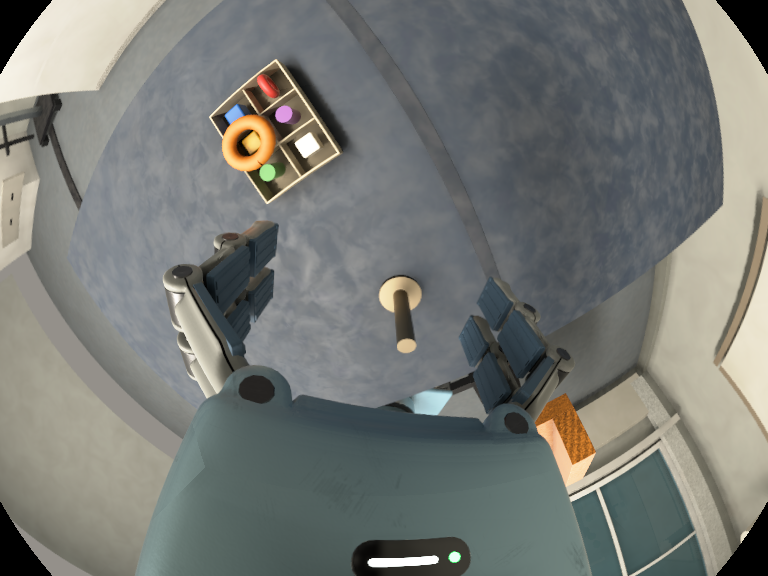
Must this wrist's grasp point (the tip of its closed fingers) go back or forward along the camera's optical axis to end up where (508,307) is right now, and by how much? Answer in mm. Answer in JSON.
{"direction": "back", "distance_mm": 25}

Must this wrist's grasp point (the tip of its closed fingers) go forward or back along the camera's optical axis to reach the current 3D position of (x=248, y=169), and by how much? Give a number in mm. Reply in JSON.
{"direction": "forward", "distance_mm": 132}

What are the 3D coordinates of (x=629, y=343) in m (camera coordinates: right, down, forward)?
(2.156, 0.487, 1.578)

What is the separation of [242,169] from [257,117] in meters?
0.069

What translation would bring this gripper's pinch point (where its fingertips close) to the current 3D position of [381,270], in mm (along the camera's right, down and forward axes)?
(-1, -26, 260)

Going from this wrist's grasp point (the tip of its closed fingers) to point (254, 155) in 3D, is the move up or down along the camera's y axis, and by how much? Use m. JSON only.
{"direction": "up", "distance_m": 0.163}

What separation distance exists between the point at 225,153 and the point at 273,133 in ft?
0.223

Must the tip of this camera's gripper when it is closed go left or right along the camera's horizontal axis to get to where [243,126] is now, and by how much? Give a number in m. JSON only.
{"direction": "left", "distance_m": 0.170}

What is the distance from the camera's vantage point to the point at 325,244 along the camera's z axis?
1.265 ft

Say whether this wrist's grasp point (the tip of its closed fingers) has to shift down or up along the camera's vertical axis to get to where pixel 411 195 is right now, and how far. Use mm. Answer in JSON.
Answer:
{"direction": "up", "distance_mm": 127}

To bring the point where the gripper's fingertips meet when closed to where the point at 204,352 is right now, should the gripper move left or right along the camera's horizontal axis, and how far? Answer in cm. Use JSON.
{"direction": "left", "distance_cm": 4.3}

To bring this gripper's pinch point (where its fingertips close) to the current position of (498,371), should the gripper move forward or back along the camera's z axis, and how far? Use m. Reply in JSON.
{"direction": "back", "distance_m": 0.032}

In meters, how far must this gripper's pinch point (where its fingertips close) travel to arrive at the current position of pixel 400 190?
0.240

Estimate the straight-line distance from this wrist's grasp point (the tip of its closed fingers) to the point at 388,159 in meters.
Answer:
0.245

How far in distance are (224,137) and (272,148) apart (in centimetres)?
6.9

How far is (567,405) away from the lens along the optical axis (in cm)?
80.5

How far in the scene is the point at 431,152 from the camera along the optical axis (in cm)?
31.7

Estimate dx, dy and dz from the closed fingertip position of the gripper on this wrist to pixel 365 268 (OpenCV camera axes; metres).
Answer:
(-0.025, -0.029, 0.258)

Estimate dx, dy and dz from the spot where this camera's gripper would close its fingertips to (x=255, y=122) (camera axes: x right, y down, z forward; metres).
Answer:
(-0.152, -0.200, 0.102)

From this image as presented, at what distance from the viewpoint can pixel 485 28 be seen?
219 millimetres
